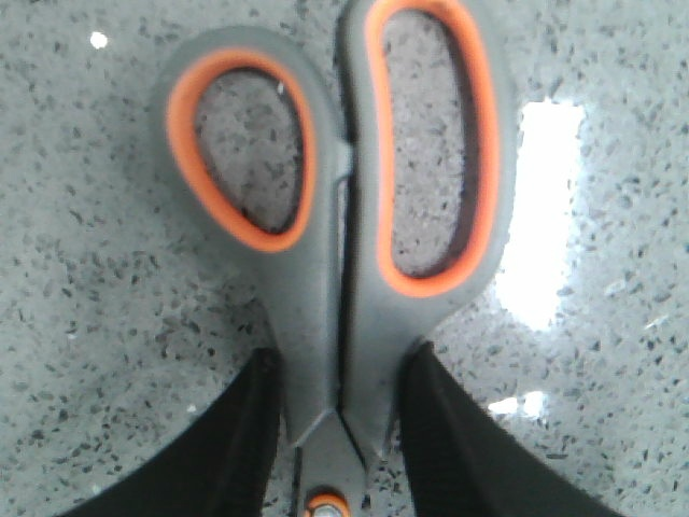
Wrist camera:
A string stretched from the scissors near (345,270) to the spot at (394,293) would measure 1.2 centimetres.
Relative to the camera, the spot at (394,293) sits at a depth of 11.5 centimetres.
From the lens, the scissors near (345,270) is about 11.8 centimetres away.
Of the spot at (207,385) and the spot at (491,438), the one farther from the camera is the spot at (207,385).
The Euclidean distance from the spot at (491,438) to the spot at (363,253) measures 4.7 centimetres.
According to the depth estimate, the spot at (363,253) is 11.4 centimetres from the camera.
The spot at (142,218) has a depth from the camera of 12.5 centimetres.
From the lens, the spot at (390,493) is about 13.0 centimetres away.
